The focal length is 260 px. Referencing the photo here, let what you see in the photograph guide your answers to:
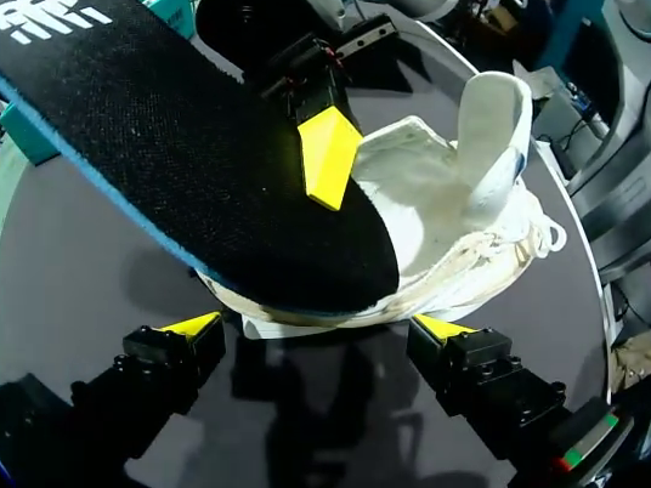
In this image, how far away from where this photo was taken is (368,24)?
10.6 cm

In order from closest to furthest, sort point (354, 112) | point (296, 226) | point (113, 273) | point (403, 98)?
point (296, 226) → point (113, 273) → point (354, 112) → point (403, 98)

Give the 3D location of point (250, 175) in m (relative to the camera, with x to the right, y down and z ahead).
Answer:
(-0.022, -0.020, 0.072)

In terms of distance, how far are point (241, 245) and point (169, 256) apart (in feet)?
0.568

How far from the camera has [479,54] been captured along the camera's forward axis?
1.898m

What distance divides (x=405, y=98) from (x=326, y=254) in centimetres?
31.4

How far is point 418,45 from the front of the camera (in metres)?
0.414

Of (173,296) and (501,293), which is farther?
(501,293)

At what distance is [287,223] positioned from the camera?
8.1cm

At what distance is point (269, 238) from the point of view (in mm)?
72

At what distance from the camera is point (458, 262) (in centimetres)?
11.8

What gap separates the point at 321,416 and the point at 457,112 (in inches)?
16.03

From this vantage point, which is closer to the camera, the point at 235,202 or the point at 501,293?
the point at 235,202

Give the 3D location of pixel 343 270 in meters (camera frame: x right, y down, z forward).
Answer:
(0.007, 0.010, 0.099)

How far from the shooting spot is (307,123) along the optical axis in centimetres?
10.1

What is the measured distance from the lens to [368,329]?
0.608 feet

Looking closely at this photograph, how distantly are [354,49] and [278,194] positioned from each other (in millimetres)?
108

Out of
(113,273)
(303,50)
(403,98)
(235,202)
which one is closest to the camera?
(235,202)

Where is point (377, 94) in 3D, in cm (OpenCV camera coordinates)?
(7.1, -20.4, 30.4)

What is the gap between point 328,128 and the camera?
0.097 m

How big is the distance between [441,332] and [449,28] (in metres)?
3.307

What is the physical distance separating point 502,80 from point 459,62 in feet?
1.698

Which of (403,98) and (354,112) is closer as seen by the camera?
(354,112)
